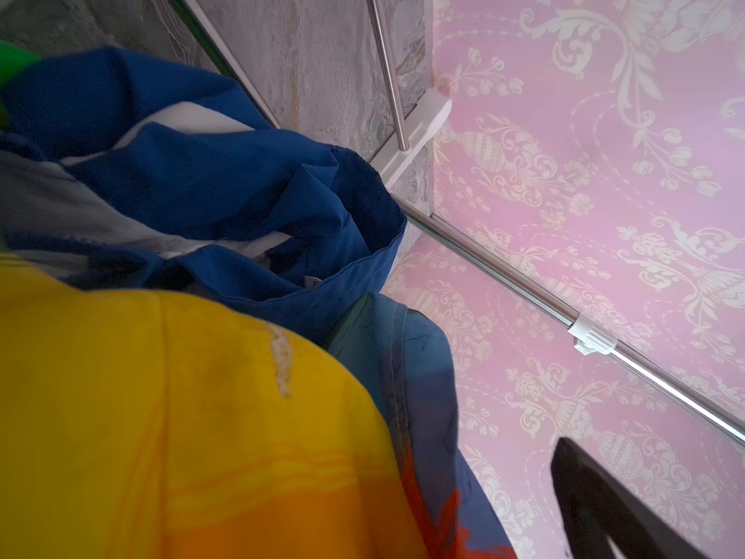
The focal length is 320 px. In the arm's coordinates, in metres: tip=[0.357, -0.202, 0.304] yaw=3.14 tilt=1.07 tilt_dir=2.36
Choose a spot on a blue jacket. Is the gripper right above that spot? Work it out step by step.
Blue jacket: at (229, 194)
Going straight down, the gripper lands at: (119, 190)
Error right in the picture ≈ 0.034 m
Error up in the picture ≈ -0.034 m
Picture right, in the arm's axes = (cos(yaw), sin(yaw)) = (cos(3.14), sin(3.14)) = (-1.000, 0.002)
Picture up, in the arm's axes = (-sin(yaw), cos(yaw)) = (-0.002, -1.000)
Move = error right × picture right + error up × picture up = 0.034 × (-1.000, 0.002) + (-0.034) × (-0.002, -1.000) = (-0.034, 0.034) m
Target = tip + move = (0.357, -0.202) + (-0.034, 0.034) = (0.323, -0.168) m
Length of the move = √((-0.034)² + 0.034²) = 0.048 m
Lined up (within 0.02 m)? 0.048 ≥ 0.02, so no
